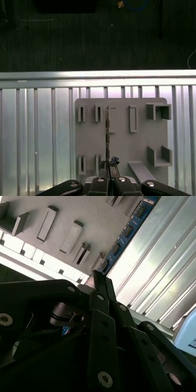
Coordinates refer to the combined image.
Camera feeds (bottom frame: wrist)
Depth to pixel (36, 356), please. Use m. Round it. approximately 0.07 metres
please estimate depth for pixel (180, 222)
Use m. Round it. approximately 0.34 metres
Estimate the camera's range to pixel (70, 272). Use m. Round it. approximately 0.38 metres
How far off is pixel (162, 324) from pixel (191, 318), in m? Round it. approximately 0.07 metres
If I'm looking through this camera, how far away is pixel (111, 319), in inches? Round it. approximately 4 inches
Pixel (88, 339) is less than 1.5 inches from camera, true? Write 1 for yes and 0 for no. 0
